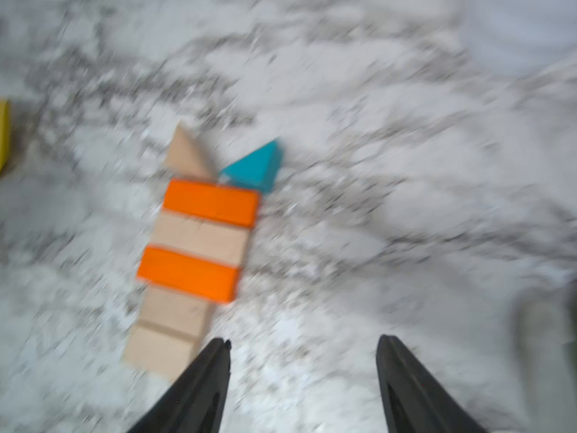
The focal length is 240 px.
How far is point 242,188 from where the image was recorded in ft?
0.729

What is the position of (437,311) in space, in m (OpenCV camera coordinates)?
(0.115, 0.067, 0.182)

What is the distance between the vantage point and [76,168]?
0.875 ft

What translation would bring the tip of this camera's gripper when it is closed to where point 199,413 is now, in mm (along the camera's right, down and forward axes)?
(-32, 7, -18)

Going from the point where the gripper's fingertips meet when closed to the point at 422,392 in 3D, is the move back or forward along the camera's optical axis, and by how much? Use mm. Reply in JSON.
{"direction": "back", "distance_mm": 34}

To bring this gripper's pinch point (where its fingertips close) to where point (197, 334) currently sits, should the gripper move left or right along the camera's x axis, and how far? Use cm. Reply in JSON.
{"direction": "left", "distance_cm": 7.8}

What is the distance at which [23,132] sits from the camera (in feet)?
0.954

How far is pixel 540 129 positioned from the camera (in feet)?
0.655

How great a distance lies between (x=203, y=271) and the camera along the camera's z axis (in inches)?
8.03

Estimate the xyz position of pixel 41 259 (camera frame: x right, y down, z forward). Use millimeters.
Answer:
(-243, 39, 248)

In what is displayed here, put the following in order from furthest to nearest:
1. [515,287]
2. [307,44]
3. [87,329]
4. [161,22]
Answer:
[161,22] > [307,44] > [87,329] > [515,287]

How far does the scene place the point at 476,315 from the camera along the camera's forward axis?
177 mm

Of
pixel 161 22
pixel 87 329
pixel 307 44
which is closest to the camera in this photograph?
pixel 87 329

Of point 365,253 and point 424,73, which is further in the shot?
point 424,73

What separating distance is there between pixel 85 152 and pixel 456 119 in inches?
14.79

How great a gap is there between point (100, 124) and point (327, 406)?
0.341 m

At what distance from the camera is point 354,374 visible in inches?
7.15

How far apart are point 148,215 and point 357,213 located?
7.82 inches

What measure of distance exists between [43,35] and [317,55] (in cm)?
36.0

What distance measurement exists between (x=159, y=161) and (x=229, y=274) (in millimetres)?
139

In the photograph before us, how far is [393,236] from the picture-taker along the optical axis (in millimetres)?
200

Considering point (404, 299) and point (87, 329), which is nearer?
point (404, 299)

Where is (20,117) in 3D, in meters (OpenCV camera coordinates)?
(-0.316, -0.109, 0.296)

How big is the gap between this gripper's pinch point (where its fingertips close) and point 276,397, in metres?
0.121

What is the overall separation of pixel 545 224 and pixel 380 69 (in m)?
0.187

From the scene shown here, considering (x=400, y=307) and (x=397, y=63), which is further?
(x=397, y=63)

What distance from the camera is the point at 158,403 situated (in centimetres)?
6.7
